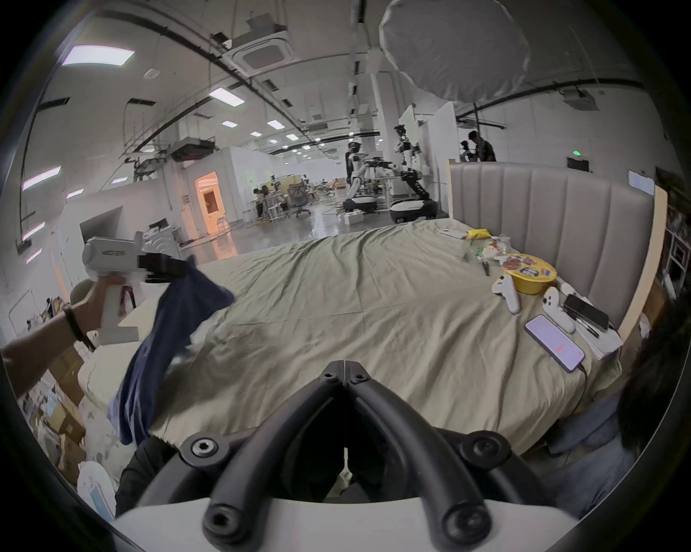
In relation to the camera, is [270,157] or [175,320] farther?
[270,157]

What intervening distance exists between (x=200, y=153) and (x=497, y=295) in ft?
27.456

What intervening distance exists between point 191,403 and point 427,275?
711 mm

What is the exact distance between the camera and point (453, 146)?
7.052ft

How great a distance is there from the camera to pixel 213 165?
5.649 m

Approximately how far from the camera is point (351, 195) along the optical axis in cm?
403.3

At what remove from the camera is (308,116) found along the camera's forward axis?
6.165 m

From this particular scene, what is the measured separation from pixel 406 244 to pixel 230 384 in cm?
82.0

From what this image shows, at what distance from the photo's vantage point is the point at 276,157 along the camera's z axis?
6.524m

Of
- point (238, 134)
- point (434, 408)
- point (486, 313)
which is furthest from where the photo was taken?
point (238, 134)

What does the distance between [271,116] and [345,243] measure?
762.4cm

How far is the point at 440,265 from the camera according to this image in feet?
2.143

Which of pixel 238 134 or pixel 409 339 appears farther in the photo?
pixel 238 134

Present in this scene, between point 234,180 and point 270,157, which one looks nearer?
point 234,180

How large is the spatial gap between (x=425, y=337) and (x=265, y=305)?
1.535 ft

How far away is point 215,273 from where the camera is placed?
39.01 inches

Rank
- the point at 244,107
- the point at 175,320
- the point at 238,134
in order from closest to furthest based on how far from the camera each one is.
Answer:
the point at 175,320 < the point at 244,107 < the point at 238,134

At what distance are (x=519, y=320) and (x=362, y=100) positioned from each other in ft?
26.132

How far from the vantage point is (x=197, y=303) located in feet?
1.261

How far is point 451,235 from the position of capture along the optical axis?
0.878 metres

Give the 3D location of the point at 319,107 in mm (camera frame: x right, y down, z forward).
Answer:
(-993, -6356, 5964)

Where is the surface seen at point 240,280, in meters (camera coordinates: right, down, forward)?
(-0.465, 0.018, 0.824)

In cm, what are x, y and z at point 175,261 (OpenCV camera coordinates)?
(-35.3, -3.0, 32.7)
